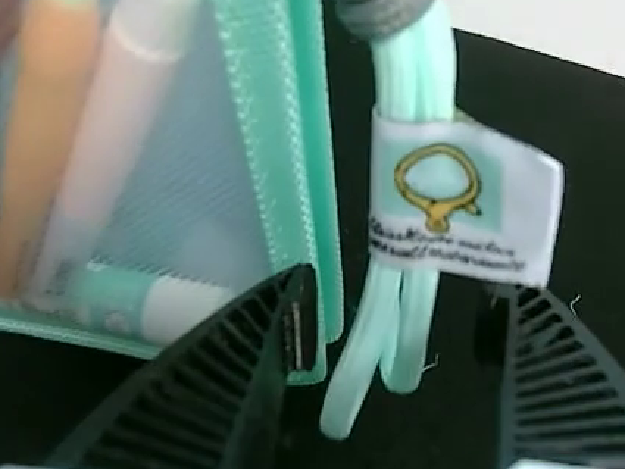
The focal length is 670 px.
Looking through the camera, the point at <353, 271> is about 26.6 cm away.
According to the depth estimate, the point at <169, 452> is 9.2 cm from the camera.
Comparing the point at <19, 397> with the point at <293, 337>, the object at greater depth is the point at <19, 397>.
